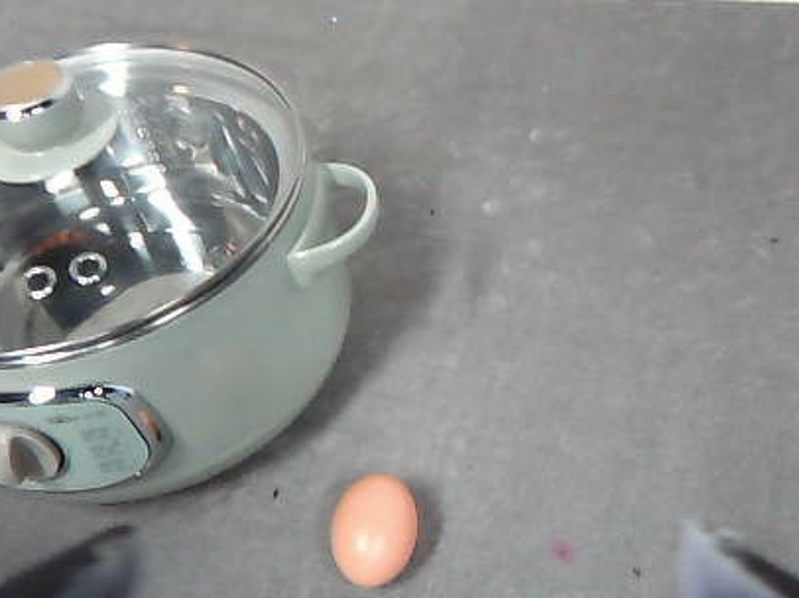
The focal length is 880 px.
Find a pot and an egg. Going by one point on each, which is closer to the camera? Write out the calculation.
Pot: pixel (89, 264), depth ≈ 53.9 cm
Egg: pixel (378, 516), depth ≈ 43.1 cm
Compare the depths: 43.1 < 53.9
Closer to the camera: egg
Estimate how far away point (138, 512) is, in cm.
48.7
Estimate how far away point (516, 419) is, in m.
0.50
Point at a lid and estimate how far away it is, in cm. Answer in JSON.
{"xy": [75, 201], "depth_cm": 51.0}
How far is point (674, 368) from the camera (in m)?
0.51
